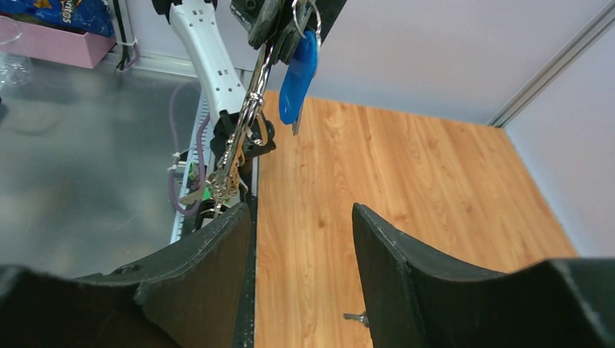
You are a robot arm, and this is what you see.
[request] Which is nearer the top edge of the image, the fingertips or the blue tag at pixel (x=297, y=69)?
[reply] the blue tag at pixel (x=297, y=69)
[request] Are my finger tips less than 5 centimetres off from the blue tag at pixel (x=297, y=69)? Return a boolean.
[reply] false
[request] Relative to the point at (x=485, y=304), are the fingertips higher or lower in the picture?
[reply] higher
